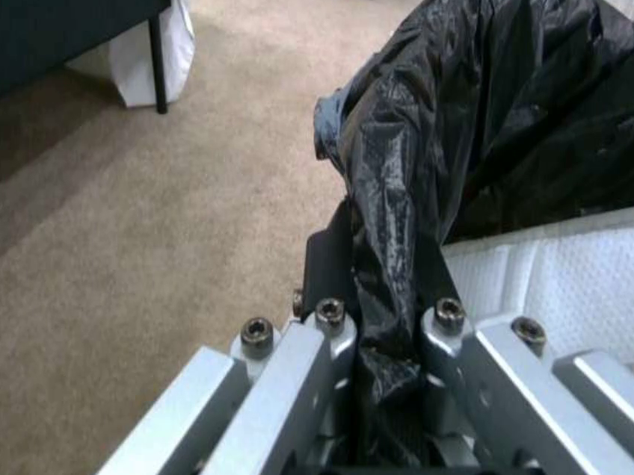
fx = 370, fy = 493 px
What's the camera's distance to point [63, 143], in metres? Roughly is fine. 0.79 metres
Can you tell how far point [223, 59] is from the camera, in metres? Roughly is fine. 1.17 metres
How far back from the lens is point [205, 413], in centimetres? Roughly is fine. 7 centimetres
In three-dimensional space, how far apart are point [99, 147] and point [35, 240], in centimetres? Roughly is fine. 23 centimetres
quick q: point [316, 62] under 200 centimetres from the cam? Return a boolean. true
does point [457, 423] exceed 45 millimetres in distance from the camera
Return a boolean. true
